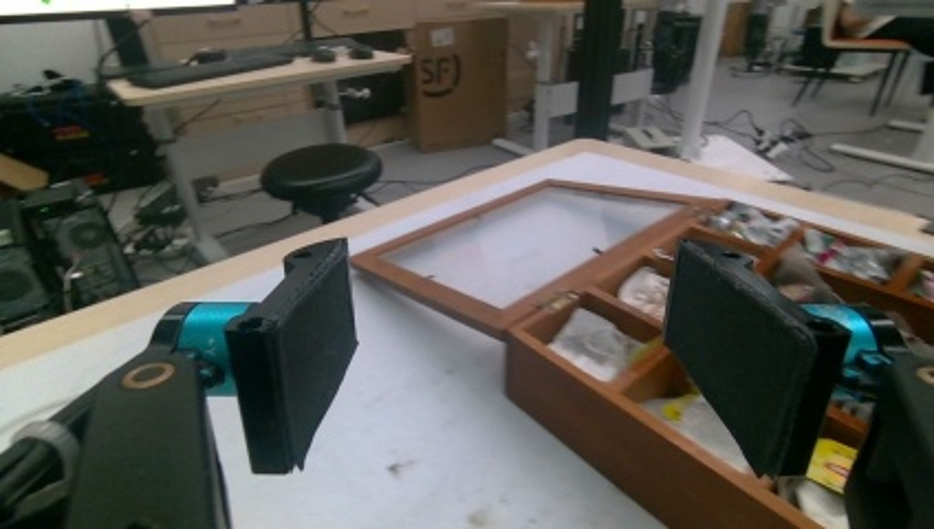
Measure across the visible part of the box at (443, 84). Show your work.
True span ≈ 54.5 cm
Edges: (408, 84), (505, 84)
Span in pixels = 505 − 408 = 97 px
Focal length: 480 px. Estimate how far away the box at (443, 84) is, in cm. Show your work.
Depth = focal length × true span / span in pixels = 480 × 54.5 / 97 = 269.7 cm
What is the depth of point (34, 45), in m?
2.13
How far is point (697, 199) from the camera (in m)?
0.41
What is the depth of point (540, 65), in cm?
226.7
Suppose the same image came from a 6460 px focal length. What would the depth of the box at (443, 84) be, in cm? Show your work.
Depth = focal length × true span / span in pixels = 6460 × 54.5 / 97 = 3629.6 cm
